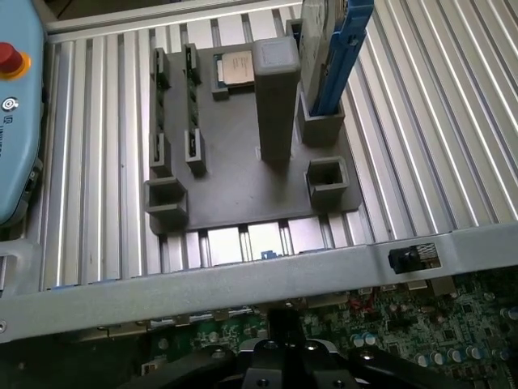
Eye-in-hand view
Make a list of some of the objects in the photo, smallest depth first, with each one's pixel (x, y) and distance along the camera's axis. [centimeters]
1. black plastic part: [405, 260], 12.5 cm
2. silver metal bar: [469, 250], 12.6 cm
3. green circuit board: [470, 333], 25.1 cm
4. black plastic part: [166, 198], 30.4 cm
5. silver metal bar: [224, 244], 30.6 cm
6. silver metal bar: [264, 237], 30.6 cm
7. silver metal bar: [305, 233], 30.6 cm
8. black plastic part: [327, 179], 30.6 cm
9. black plastic part: [160, 156], 30.9 cm
10. black plastic part: [194, 142], 31.3 cm
11. black plastic part: [319, 131], 31.8 cm
12. silver metal bar: [112, 176], 33.7 cm
13. black plastic part: [293, 27], 34.0 cm
14. black plastic part: [160, 67], 34.5 cm
15. black plastic part: [190, 52], 35.0 cm
16. silver metal bar: [262, 25], 39.5 cm
17. silver metal bar: [199, 32], 39.6 cm
18. silver metal bar: [231, 27], 39.6 cm

